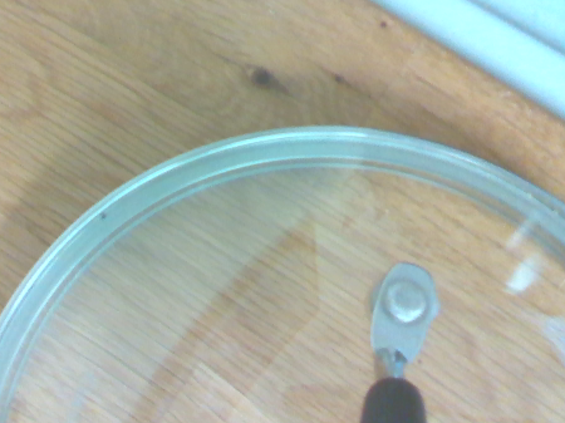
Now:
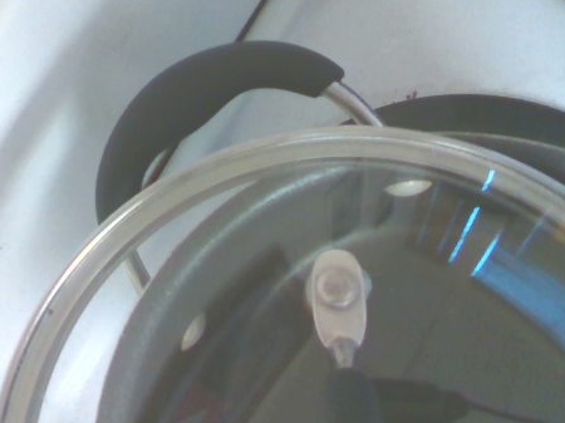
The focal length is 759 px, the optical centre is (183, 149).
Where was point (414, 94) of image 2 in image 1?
out of view
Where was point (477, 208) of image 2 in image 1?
out of view
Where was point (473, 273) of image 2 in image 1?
out of view
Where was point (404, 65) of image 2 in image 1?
out of view
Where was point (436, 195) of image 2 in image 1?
out of view
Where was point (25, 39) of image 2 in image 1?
out of view
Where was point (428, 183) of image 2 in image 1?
out of view
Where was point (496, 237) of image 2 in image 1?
out of view
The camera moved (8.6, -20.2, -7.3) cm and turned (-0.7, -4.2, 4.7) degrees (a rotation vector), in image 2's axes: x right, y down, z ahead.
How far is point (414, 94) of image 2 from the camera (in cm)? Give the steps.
In image 1: out of view, so can't triangulate
Estimated depth ≈ 28.4 cm
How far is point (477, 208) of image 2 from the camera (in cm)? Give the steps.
In image 1: out of view, so can't triangulate
Estimated depth ≈ 18.0 cm
